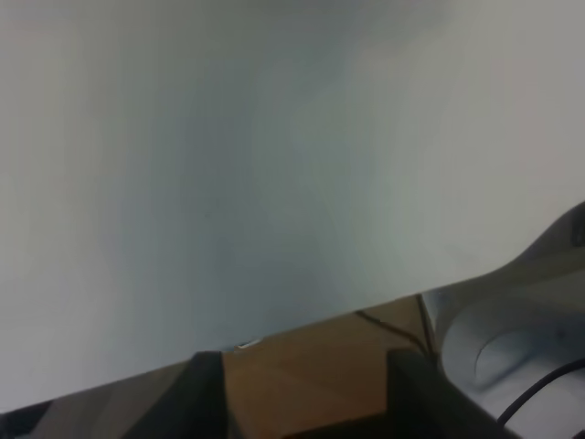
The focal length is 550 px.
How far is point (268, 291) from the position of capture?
29.9cm

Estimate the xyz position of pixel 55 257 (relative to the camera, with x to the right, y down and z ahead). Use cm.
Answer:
(-13.0, 2.3, 30.9)

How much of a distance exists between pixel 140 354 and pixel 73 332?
41mm

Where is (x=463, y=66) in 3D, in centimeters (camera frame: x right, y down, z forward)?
(7.7, -6.7, 25.0)

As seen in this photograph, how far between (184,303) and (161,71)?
12.4 centimetres

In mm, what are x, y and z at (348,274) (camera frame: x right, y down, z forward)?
(30, 31, 290)

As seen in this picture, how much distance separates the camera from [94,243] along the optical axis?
0.996ft

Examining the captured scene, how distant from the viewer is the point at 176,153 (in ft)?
0.922

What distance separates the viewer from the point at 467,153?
0.859 ft

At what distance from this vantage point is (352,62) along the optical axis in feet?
0.838

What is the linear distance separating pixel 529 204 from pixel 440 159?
4.7cm

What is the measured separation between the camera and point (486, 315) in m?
0.505

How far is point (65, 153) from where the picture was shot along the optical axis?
28.9 cm

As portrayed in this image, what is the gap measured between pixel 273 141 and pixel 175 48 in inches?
2.48

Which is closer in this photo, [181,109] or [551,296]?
[181,109]

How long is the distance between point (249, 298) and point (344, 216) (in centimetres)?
7.0

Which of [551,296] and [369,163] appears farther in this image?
[551,296]

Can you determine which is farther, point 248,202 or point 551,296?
point 551,296

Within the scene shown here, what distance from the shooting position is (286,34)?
0.837ft

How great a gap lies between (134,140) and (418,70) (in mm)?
142

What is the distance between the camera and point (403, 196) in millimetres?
273
